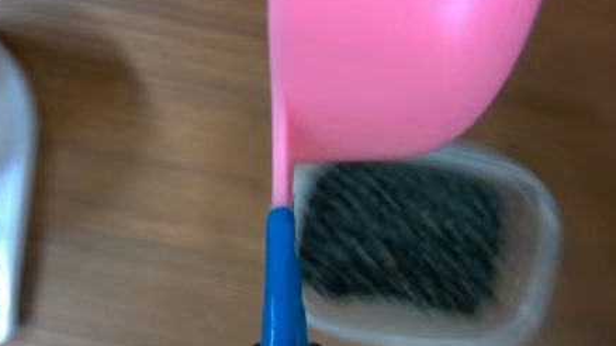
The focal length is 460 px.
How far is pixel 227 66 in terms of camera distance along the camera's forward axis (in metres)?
0.319

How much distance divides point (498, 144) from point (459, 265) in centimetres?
9.9

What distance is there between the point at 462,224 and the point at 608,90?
159 millimetres

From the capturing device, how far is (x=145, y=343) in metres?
0.323

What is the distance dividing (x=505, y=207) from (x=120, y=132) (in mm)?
262

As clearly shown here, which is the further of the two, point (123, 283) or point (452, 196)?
point (123, 283)

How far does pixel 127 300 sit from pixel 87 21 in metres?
0.197

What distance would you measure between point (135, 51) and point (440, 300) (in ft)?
0.868

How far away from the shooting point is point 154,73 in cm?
31.5

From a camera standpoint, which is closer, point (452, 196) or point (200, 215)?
point (452, 196)

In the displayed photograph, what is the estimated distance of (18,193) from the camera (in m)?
0.293

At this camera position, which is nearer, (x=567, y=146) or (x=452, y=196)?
(x=452, y=196)

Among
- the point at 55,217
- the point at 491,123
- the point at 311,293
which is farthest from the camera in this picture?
the point at 491,123

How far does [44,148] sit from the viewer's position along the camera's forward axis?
1.019 ft

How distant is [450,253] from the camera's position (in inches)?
11.60

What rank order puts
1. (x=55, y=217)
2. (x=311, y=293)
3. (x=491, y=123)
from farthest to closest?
(x=491, y=123) → (x=55, y=217) → (x=311, y=293)

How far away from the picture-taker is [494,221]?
296 millimetres

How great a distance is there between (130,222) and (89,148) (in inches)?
2.33

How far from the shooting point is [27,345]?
0.316 metres

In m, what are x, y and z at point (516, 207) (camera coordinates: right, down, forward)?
(0.129, 0.022, 0.287)

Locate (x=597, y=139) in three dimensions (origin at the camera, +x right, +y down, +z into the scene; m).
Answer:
(0.212, -0.024, 0.343)

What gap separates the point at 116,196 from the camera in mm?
317

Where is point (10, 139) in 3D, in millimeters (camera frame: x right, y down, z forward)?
(-190, -21, 284)
